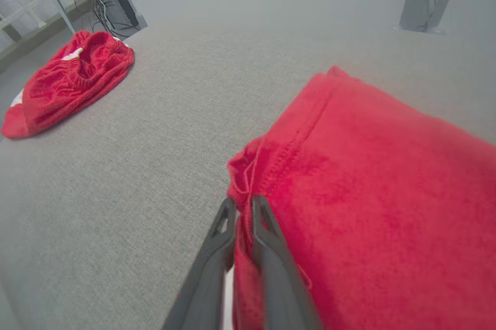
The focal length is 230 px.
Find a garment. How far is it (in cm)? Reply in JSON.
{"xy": [83, 71], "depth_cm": 29.6}
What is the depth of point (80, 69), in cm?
29.3
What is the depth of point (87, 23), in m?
1.582
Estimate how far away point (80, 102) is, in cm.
28.9
